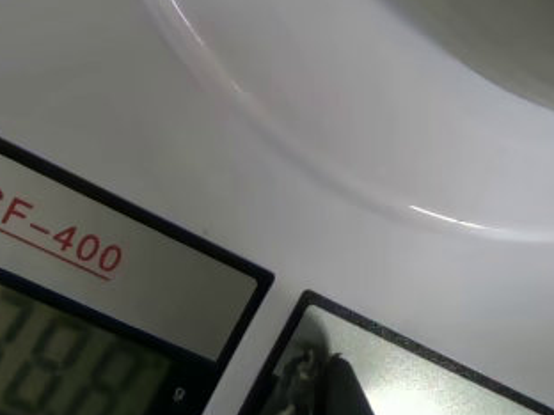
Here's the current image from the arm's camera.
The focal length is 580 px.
distance camera to the spot at pixel (283, 155) = 9.6 cm
distance from camera to the spot at pixel (279, 43) = 9.3 cm
point-to-point distance the spot at pixel (279, 43)–the spot at pixel (460, 234) = 4.7 cm
the spot at pixel (503, 174) camera distance = 10.1 cm
